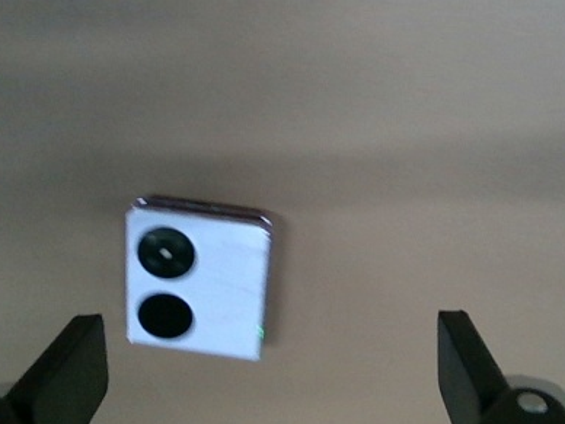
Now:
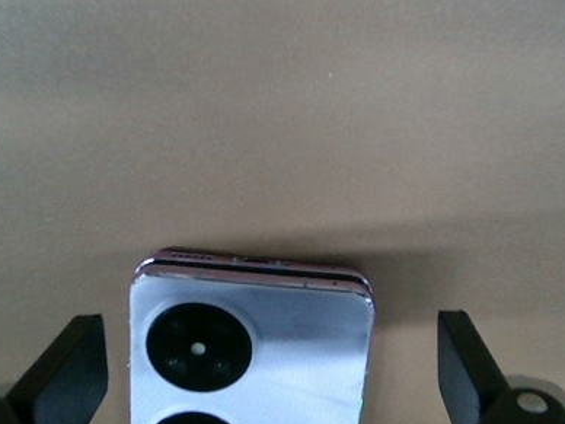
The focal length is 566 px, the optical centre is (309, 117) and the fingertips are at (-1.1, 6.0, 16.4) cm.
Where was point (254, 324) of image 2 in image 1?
[198, 240]
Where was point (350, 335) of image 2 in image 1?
[256, 249]
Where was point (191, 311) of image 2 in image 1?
[162, 229]
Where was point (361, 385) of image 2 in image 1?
[263, 283]
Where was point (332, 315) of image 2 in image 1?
[246, 237]
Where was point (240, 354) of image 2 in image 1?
[190, 258]
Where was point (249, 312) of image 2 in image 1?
[196, 233]
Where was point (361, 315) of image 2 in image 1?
[263, 238]
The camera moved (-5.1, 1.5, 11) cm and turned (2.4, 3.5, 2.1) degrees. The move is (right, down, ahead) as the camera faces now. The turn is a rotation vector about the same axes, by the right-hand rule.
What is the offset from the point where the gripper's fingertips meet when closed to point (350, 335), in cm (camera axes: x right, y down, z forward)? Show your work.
Same point in image 1: (256, 249)
Lens distortion: small
Without the rotation = (256, 249) rotated by (-2.4, -3.5, -2.1) degrees = (226, 278)
Parallax in x = 226 - 350 = -124 px
Pixels from centre = 226 - 309 = -83 px
Depth = (focal length * move right - pixels from centre * move ahead) / parallax = (566 * (-5.1) - (-83) * 11) / (-124) = (-2886.6 - (-913)) / (-124) = -1973.6 / (-124) = 15.9 cm
Right of the camera = (x - centre x) * depth / focal length = (350 - 309) * 15.9 / 566 = 1.2 cm
Down from the camera = (y - centre y) * depth / focal length = (335 - 117) * 15.9 / 566 = 6.1 cm
From the fingertips = (right, down, depth) - fingertips = (1.2, 6.1, 15.9) - (-1.1, 6.0, 16.4) = (2.3, 0.1, -0.5) cm
Would closing now pinch that exact spot? maybe
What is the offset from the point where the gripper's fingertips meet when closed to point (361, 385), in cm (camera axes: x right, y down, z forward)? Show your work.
Same point in image 1: (263, 283)
Lens distortion: small
Without the rotation = (263, 283) rotated by (-2.4, -3.5, -2.1) degrees = (234, 313)
Parallax in x = 234 - 361 = -127 px
Pixels from centre = 234 - 309 = -75 px
Depth = (focal length * move right - pixels from centre * move ahead) / parallax = (566 * (-5.1) - (-75) * 11) / (-127) = (-2886.6 - (-825)) / (-127) = -2061.6 / (-127) = 16.2 cm
Right of the camera = (x - centre x) * depth / focal length = (361 - 309) * 16.2 / 566 = 1.5 cm
Down from the camera = (y - centre y) * depth / focal length = (385 - 117) * 16.2 / 566 = 7.7 cm
From the fingertips = (right, down, depth) - fingertips = (1.5, 7.7, 16.2) - (-1.1, 6.0, 16.4) = (2.6, 1.7, -0.2) cm
Would closing now pinch that exact spot? maybe
